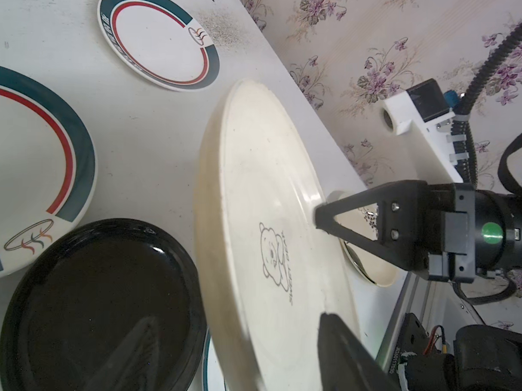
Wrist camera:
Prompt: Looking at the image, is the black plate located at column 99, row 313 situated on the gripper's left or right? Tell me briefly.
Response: Looks like left.

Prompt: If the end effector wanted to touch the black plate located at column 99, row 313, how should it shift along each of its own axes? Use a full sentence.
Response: It's 11.2 cm to the left, 11.4 cm down and 9.7 cm forward.

